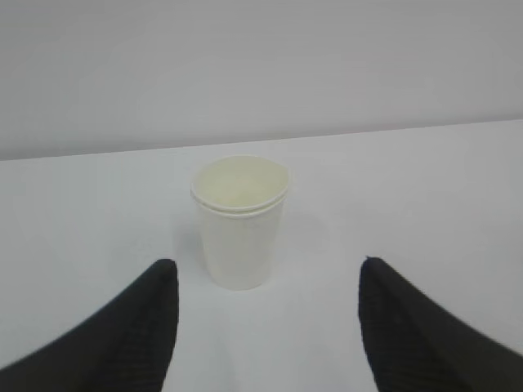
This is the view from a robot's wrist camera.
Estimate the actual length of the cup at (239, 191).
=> Best guess, 102 millimeters.
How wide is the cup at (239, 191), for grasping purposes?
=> Approximately 57 millimeters.
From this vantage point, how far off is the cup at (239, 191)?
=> Its depth is about 318 millimeters.
